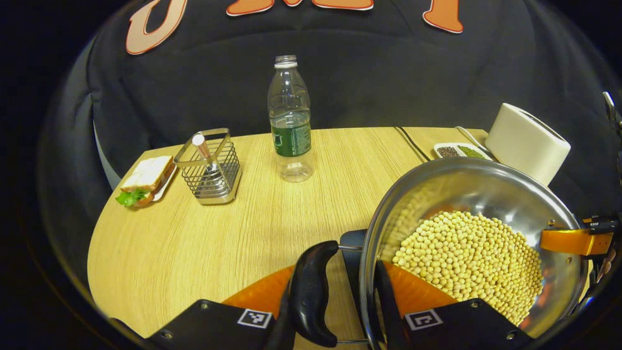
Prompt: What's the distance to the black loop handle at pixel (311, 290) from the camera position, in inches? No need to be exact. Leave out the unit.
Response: 4

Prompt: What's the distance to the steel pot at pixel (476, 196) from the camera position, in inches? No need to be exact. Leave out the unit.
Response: 7

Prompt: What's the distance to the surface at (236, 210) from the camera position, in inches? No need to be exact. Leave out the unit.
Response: 13

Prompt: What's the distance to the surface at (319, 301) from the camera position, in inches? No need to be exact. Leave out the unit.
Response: 4

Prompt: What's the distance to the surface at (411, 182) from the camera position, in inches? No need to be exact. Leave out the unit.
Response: 6

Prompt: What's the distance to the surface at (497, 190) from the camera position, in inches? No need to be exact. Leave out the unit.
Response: 7

